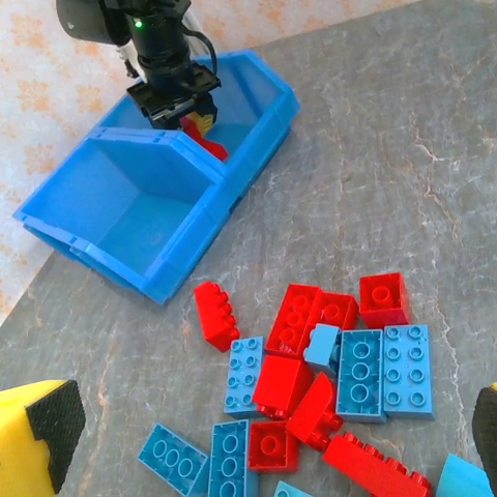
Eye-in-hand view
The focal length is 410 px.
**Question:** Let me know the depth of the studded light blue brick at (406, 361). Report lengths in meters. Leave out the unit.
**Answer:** 0.289

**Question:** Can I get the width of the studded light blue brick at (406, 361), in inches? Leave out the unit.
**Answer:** 1.2

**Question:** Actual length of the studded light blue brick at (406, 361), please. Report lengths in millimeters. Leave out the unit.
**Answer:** 63

